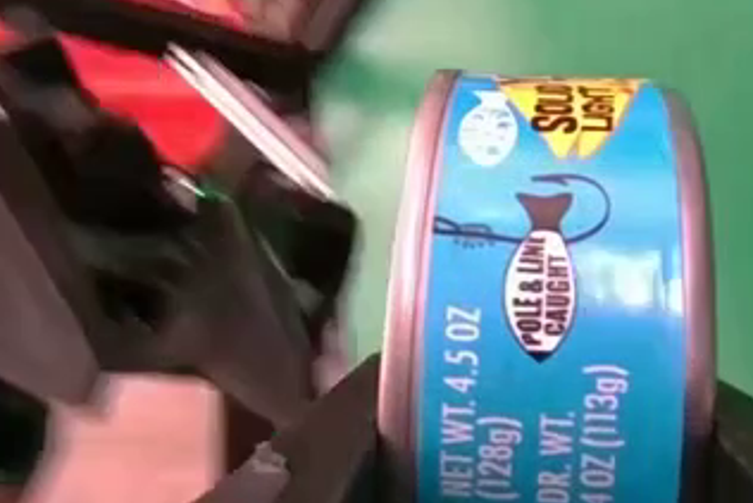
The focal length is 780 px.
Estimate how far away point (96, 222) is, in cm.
19.9
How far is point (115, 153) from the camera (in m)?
0.205
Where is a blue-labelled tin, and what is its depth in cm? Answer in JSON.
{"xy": [549, 354], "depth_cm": 7.9}
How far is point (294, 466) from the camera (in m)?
0.070
